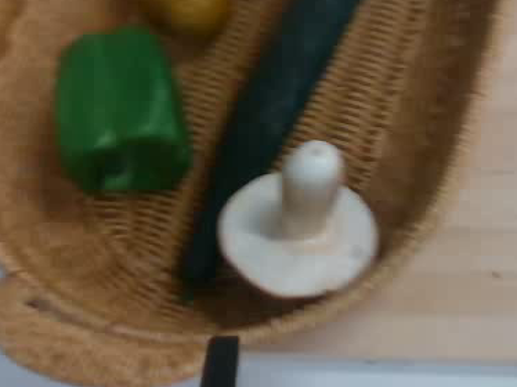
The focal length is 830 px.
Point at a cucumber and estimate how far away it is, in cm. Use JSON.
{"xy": [303, 51], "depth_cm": 42.6}
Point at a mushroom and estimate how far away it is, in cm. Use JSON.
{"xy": [299, 239], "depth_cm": 40.4}
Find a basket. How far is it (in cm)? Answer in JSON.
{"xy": [76, 337], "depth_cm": 39.9}
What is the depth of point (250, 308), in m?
0.42
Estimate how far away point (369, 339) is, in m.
0.44
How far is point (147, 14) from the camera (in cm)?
48.5
